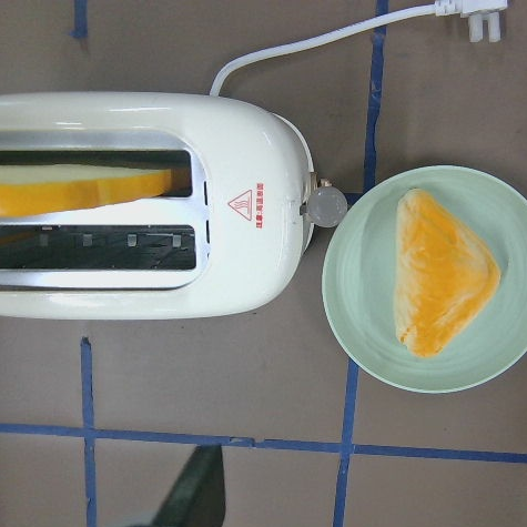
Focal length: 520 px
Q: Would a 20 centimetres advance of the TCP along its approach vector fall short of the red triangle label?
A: Nope.
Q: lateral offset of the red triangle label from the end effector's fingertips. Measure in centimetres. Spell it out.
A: Seven centimetres left.
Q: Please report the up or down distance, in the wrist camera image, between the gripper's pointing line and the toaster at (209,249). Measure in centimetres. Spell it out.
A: Five centimetres up.
